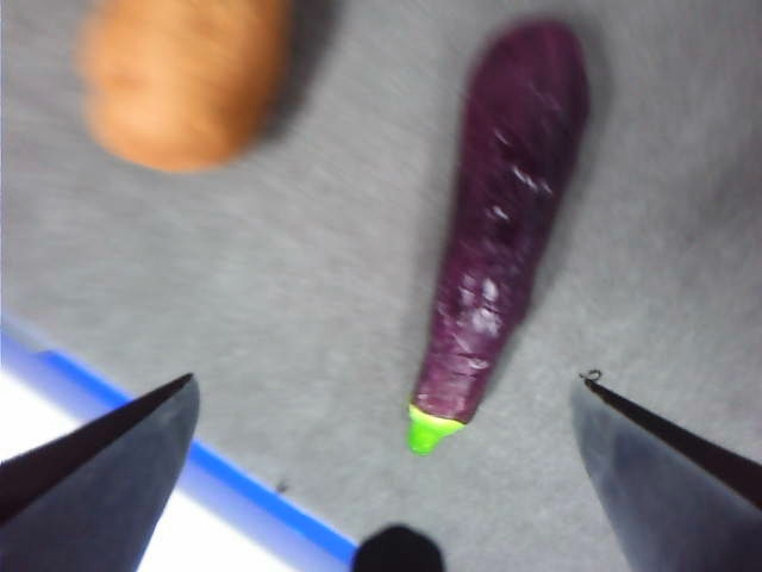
Work out how the tool tip must move in its own frame to touch the eggplant. -> It's 0.045 metres right, 0.065 metres up and 0.069 metres forward.
